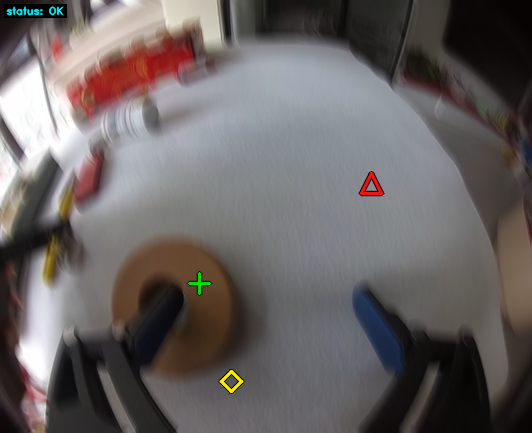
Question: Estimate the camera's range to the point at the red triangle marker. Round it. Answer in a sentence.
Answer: It's 15 centimetres away.

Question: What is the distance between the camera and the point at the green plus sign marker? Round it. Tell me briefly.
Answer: 10 centimetres from the camera.

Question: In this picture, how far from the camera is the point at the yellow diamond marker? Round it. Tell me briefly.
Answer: Maybe 9 centimetres.

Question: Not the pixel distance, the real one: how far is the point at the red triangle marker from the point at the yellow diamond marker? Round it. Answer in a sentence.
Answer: They're about 18 centimetres apart.

